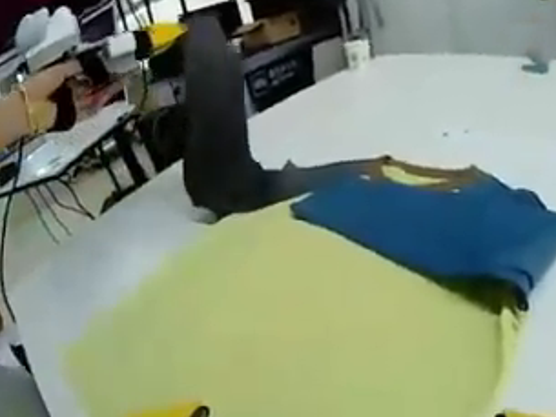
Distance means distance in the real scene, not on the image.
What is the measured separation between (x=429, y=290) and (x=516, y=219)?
11.1 cm

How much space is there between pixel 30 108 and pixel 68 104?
0.050 metres

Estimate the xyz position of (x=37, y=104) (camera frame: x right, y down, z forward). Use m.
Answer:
(-0.287, -0.125, 0.379)

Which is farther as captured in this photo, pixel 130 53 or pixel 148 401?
pixel 130 53

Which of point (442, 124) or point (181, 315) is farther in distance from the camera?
point (442, 124)

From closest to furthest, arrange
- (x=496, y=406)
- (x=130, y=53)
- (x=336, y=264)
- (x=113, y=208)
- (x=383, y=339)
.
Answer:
(x=496, y=406) < (x=383, y=339) < (x=336, y=264) < (x=130, y=53) < (x=113, y=208)

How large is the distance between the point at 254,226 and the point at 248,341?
14.0cm

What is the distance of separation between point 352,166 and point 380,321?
221 millimetres

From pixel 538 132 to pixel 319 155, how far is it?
29.7cm

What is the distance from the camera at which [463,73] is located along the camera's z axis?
2.185 ft

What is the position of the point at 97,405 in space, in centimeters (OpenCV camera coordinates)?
(-14.9, 15.0, 25.3)

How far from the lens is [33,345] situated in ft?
1.087

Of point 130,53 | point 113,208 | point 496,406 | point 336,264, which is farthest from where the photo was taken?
point 113,208

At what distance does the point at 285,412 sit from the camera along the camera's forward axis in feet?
0.699

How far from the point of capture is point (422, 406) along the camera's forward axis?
0.615ft

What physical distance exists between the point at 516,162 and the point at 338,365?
0.311m

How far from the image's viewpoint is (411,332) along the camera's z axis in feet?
0.761

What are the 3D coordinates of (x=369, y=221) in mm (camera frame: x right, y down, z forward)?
(81, 11, 337)

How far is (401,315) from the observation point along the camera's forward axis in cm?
24.5

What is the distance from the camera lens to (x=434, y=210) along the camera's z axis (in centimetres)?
32.5

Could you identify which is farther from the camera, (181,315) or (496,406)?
(181,315)

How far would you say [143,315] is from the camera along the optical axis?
1.061ft

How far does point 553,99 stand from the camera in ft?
1.629
